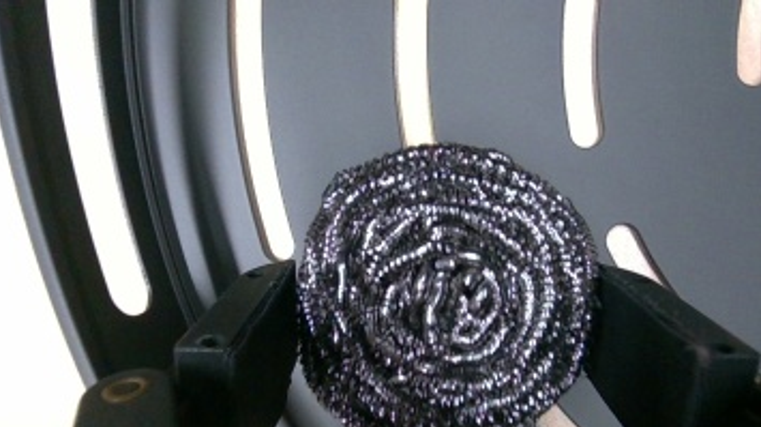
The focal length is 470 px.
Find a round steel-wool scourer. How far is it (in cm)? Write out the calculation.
Location: (446, 275)
Opposite edges: (301, 296), (594, 296)
Size in pixels = 594 - 301 = 293 px
Physical size: about 4.9 cm
Distance from the camera = focal length * physical size / size in pixels = 470 * 4.9 / 293 = 7.9 cm
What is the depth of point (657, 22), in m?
0.111
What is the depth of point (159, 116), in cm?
11.7
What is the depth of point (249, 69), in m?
0.116
